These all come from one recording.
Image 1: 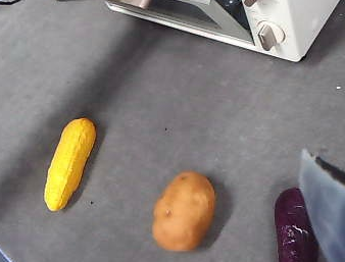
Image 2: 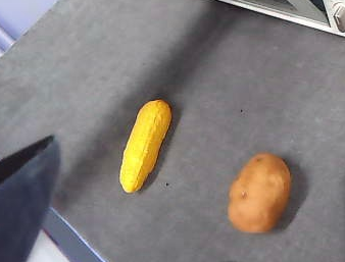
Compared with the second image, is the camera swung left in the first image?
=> No
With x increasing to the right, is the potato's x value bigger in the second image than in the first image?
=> Yes
